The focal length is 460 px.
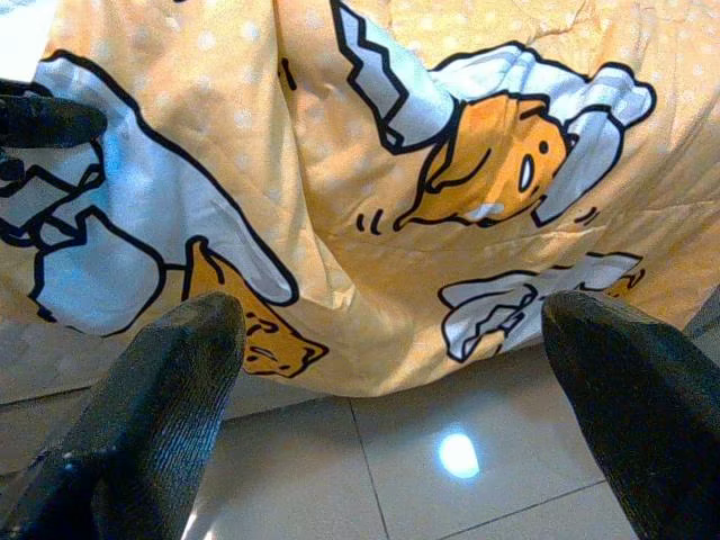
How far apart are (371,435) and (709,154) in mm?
611

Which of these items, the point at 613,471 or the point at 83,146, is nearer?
the point at 613,471

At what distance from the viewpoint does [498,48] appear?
0.366m

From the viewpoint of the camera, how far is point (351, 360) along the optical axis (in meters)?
0.431

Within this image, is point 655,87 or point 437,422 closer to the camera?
point 655,87

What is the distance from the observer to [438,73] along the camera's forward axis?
0.347 m

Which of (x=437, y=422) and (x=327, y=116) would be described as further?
(x=437, y=422)

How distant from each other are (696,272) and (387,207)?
0.461 meters

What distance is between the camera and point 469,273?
0.475m

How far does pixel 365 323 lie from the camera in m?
0.404

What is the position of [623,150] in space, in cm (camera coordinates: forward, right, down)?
(40.8, 23.7, -10.4)

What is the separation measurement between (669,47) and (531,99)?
0.532ft

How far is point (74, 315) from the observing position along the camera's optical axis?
336 millimetres

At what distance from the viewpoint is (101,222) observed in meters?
0.312

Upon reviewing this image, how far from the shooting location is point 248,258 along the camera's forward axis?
33.4 centimetres

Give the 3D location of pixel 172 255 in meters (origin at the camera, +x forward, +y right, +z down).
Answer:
(0.342, -0.138, -0.008)

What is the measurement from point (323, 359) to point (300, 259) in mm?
124

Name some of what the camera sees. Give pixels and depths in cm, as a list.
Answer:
- hanging blanket (450, 190): 35.6 cm
